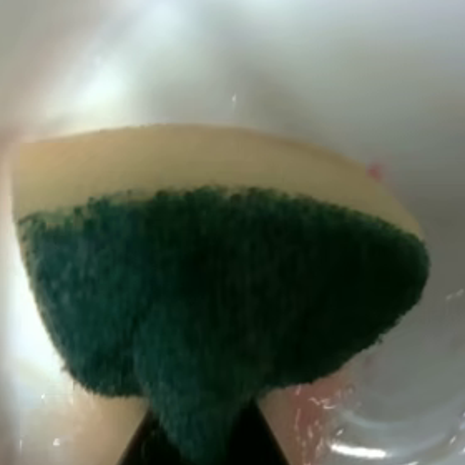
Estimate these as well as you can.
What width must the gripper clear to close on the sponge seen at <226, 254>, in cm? 5.3
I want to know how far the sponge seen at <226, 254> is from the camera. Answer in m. 0.075
